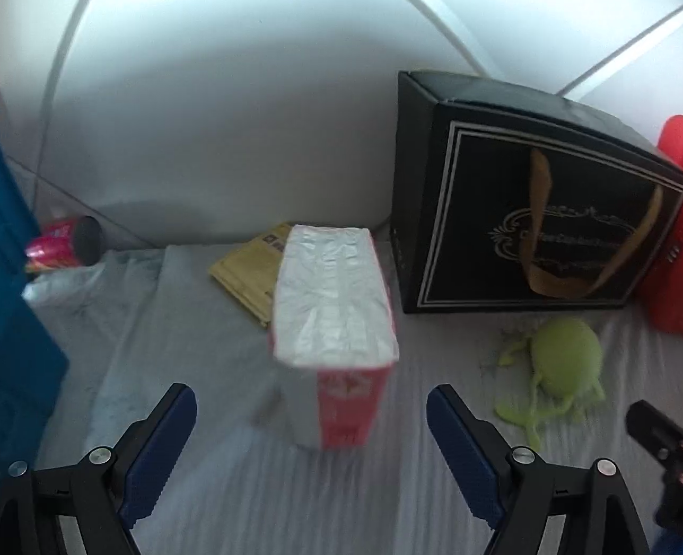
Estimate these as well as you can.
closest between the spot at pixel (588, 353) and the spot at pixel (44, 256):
the spot at pixel (588, 353)
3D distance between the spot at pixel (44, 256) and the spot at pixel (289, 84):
37.2 cm
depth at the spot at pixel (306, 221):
35.6 cm
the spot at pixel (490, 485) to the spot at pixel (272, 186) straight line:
31.9 cm
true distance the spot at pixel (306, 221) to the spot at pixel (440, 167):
19.9 cm
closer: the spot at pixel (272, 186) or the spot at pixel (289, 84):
the spot at pixel (289, 84)
